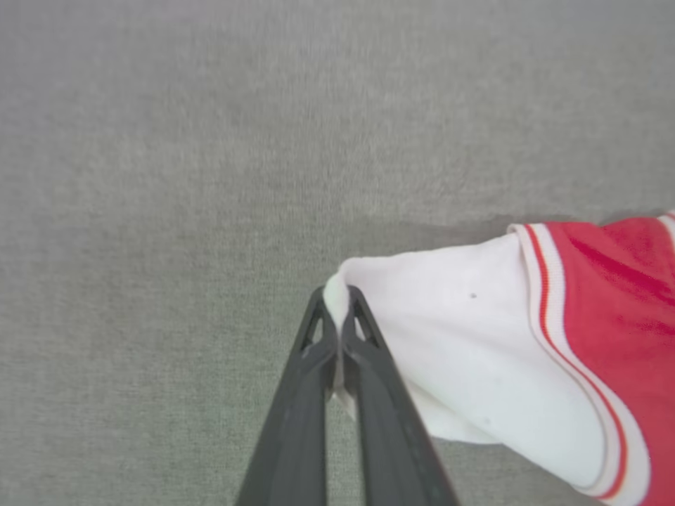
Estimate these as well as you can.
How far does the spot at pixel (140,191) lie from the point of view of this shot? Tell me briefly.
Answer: The distance between the lens and the spot at pixel (140,191) is 18.5 cm.
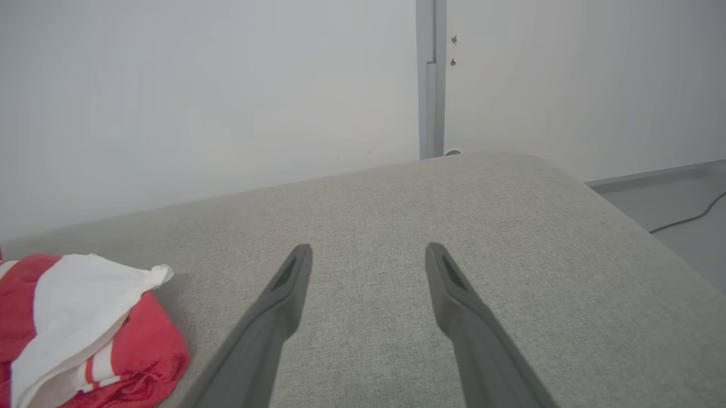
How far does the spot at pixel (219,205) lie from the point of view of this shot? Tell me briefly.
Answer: The distance between the lens and the spot at pixel (219,205) is 37.2 cm.
